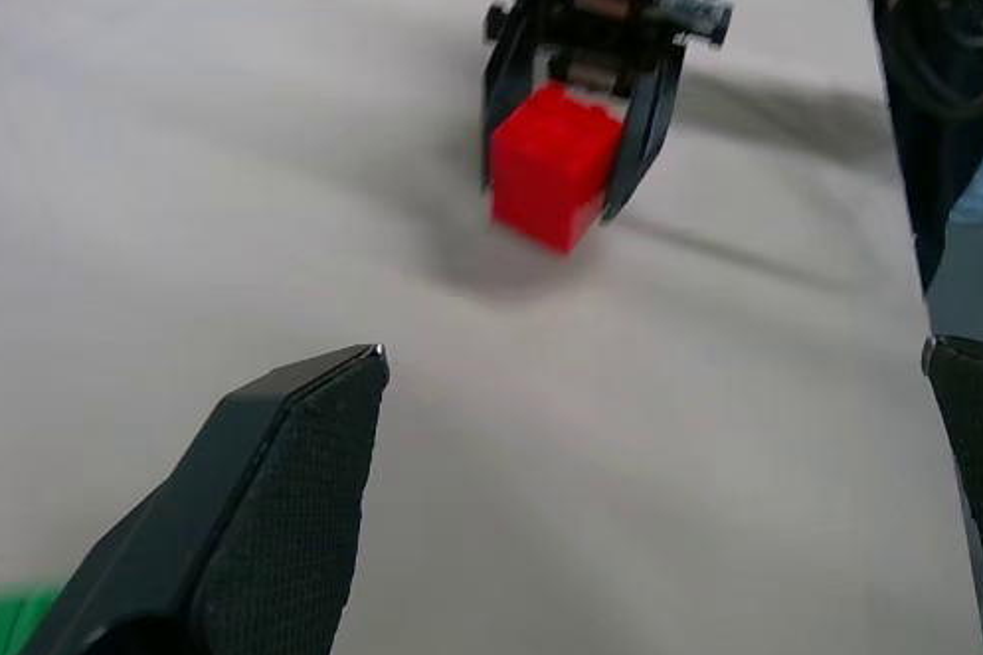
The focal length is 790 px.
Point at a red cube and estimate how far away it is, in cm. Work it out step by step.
Pixel: (556, 145)
Edge pixels: (517, 231), (584, 103)
Size in the image = sqrt((584 - 517)**2 + (231 - 103)**2) = 144 px
True size ~ 5.1 cm
Distance = focal length * true size / size in the image = 790 * 5.1 / 144 = 28.0 cm
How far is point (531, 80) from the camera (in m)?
0.296
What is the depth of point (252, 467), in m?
0.067
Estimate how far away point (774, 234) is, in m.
0.316
